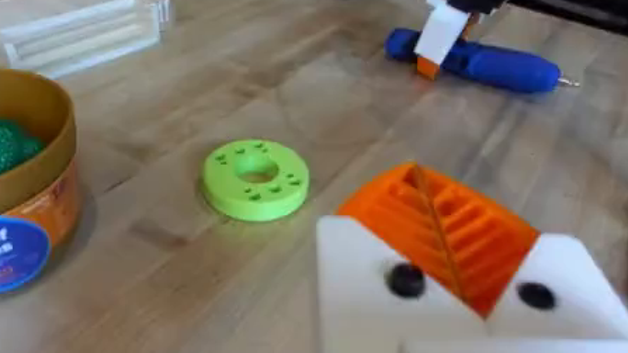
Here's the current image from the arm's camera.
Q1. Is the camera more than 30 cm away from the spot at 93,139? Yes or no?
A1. yes

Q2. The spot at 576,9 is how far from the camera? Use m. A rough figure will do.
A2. 1.65 m

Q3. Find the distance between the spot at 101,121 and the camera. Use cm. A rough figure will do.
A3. 48 cm

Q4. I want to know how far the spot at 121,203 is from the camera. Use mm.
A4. 399 mm

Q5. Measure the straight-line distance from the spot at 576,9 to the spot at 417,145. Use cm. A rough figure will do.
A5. 144 cm

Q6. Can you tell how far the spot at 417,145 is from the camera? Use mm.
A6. 510 mm

